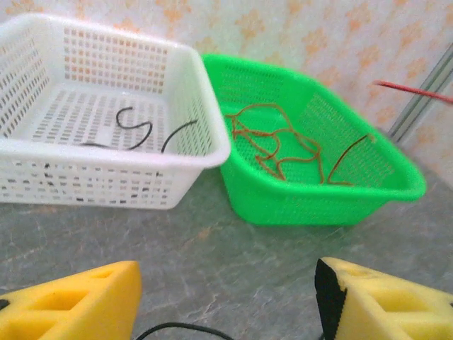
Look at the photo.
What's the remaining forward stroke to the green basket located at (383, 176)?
28.1 cm.
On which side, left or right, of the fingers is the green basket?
Right.
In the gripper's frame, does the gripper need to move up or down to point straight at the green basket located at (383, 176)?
Down.
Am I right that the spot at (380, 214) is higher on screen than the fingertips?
Yes.
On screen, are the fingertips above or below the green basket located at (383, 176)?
Below.
